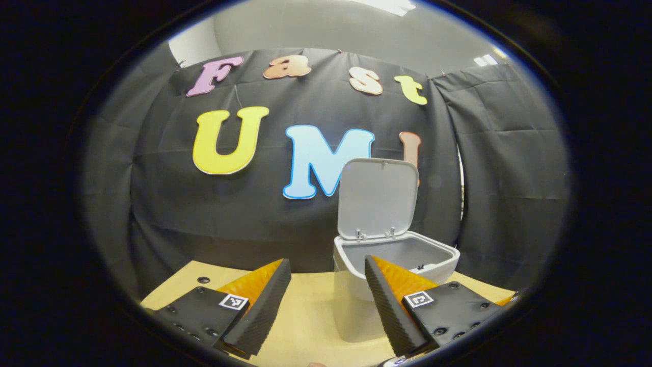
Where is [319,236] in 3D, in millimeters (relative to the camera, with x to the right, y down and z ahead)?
(-24, 228, 647)

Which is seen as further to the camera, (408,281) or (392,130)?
(392,130)

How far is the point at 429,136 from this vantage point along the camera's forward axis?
2.532 ft

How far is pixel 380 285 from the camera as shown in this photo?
3.47 inches

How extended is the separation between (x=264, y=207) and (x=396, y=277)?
0.58m

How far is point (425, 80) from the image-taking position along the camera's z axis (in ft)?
2.62

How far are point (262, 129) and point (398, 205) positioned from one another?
594 millimetres

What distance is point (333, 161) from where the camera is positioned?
25.58 inches

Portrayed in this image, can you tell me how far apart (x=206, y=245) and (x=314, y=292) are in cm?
52.5

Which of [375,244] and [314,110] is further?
[314,110]

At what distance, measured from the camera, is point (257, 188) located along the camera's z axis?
597 millimetres

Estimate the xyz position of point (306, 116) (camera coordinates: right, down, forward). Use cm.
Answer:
(-7.7, -34.5, 63.6)

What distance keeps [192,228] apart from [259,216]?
13.95 inches

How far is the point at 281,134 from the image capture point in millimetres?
614

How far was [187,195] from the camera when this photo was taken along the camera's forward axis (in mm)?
531

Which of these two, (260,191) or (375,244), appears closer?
(375,244)

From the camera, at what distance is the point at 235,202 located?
58.0cm
